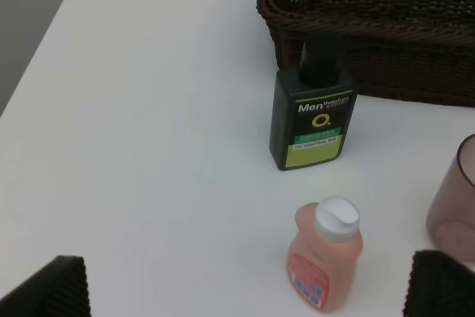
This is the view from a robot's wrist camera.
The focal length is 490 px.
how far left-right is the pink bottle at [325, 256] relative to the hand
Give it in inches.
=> 2.7in right, more or less.
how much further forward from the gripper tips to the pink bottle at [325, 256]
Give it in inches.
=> 8.4in ahead.
